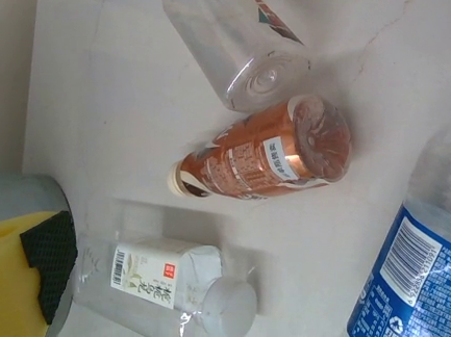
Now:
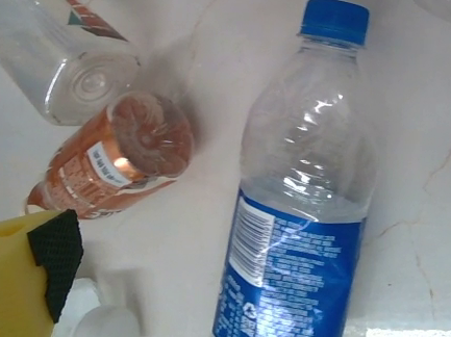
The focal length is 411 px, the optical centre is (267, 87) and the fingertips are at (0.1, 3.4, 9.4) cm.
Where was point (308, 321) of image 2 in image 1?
out of view
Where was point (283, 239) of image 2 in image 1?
[446, 269]
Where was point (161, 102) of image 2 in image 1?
[329, 108]
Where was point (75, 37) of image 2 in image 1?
[264, 35]
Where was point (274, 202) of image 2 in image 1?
[444, 231]
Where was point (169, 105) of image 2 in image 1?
[335, 112]
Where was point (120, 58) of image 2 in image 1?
[296, 60]
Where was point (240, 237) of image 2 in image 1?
[398, 254]
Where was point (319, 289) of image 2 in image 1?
out of view
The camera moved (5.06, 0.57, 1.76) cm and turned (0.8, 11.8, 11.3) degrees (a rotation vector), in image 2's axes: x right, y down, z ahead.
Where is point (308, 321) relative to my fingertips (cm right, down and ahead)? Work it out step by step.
Same point in image 1: out of view, so can't triangulate
Depth by eye: about 17.3 cm
Right of the camera: about 1.7 cm
Down from the camera: about 10.0 cm
Offset = (right, down, depth) - fingertips = (1.7, 10.0, 17.3) - (0.1, 3.4, 9.4) = (1.6, 6.6, 7.9) cm
Between the fingers? no
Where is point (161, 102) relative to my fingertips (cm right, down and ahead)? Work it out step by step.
Same point in image 1: (329, 108)
Lens distortion: small
With the camera's turn undone = (329, 108) rotated by (-0.8, -11.8, -11.3) degrees = (248, 109)
Parallax in x = 248 - 161 = 87 px
Pixels from centre = 248 - 267 = -19 px
Depth = (focal length * move right - pixels from centre * move ahead) / parallax = (411 * 5.06 - (-19) * 1.76) / 87 = (2079.66 - (-33.44)) / 87 = 2113.1 / 87 = 24.3 cm
Right of the camera = (x - centre x) * depth / focal length = (161 - 267) * 24.3 / 411 = -6.3 cm
Down from the camera = (y - centre y) * depth / focal length = (102 - 87) * 24.3 / 411 = 0.9 cm
Offset = (right, down, depth) - fingertips = (-6.3, 0.9, 24.3) - (0.1, 3.4, 9.4) = (-6.4, -2.5, 14.9) cm
Between the fingers? no
